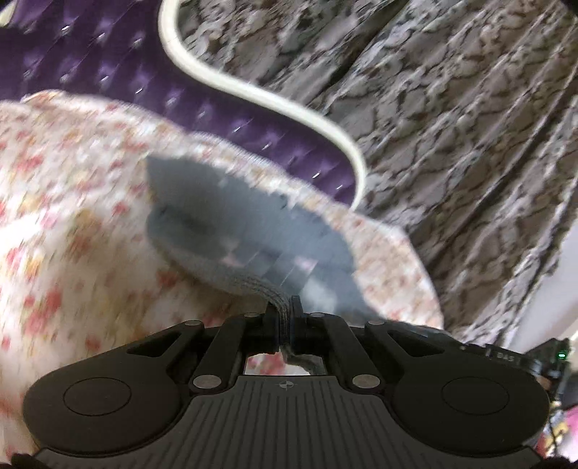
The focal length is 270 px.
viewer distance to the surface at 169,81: 51.5 centimetres
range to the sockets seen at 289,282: no sockets in view
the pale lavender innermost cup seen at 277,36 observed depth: no pale lavender innermost cup in this image
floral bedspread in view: yes
